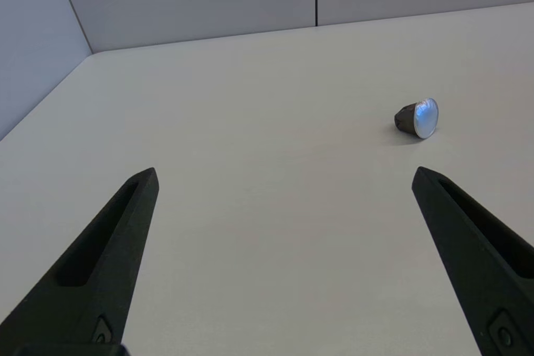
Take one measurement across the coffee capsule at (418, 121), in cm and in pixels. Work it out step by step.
Physical size ≈ 3.4 cm
Opposite edges: (412, 104), (424, 138)
Size in the image = √((424 − 412)² + (138 − 104)²) = 36 px
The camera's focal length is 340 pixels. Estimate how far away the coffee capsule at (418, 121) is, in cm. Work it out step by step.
Distance = focal length × physical size / size in the image = 340 × 3.4 / 36 = 32.1 cm
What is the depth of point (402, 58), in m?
0.445
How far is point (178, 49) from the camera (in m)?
0.576
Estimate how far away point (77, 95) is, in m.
0.484
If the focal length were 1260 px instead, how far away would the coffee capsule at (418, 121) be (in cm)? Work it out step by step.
Distance = focal length × physical size / size in the image = 1260 × 3.4 / 36 = 119.0 cm
